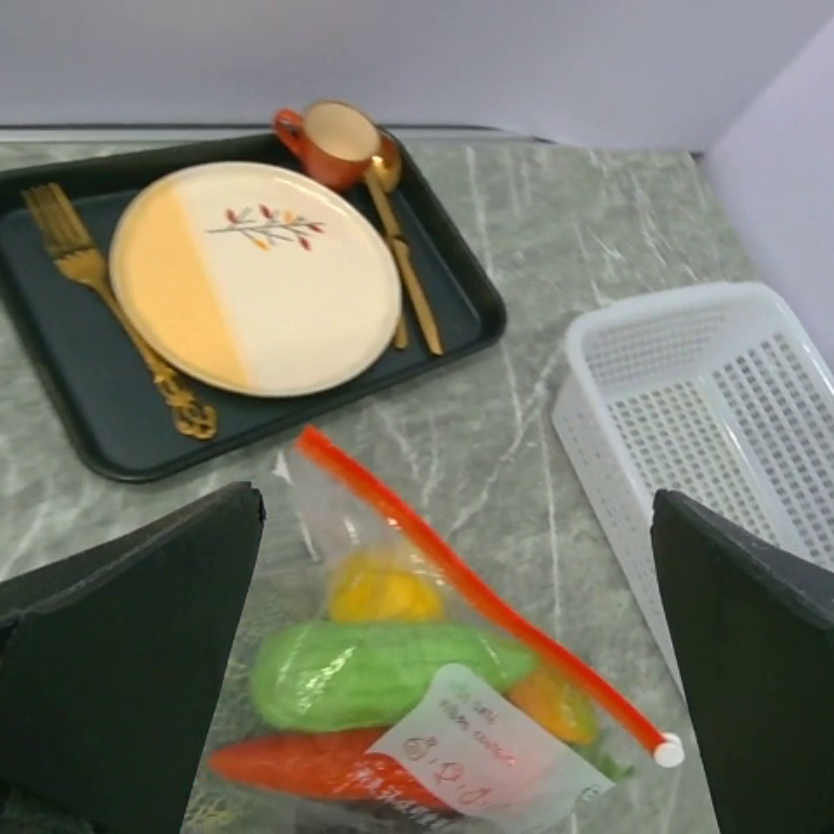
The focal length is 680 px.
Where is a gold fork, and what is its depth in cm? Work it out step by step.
Pixel: (70, 244)
Edge pixels: (31, 188), (205, 438)
Size in the image = sqrt((205 - 31)**2 + (438 - 188)**2) = 305 px
Physical size ~ 21.4 cm
Depth = focal length * physical size / size in the image = 680 * 21.4 / 305 = 47.7 cm
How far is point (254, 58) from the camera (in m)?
0.512
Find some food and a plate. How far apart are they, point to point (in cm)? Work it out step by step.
Food: at (324, 676), depth ~ 28.5 cm
Plate: at (259, 282), depth ~ 51.5 cm
Offset across the image ~ 23.6 cm
Depth offset = 51.5 - 28.5 = 23.0 cm
Distance = sqrt(offset across the image**2 + depth offset**2) = sqrt(23.6**2 + 23.0**2) = 33.0 cm
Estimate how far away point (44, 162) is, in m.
0.489
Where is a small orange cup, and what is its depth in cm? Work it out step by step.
Pixel: (336, 139)
Edge pixels: (307, 107), (362, 176)
Size in the image = sqrt((362 - 307)**2 + (176 - 107)**2) = 88 px
Physical size ~ 6.8 cm
Depth = focal length * physical size / size in the image = 680 * 6.8 / 88 = 52.5 cm
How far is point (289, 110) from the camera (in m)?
0.548
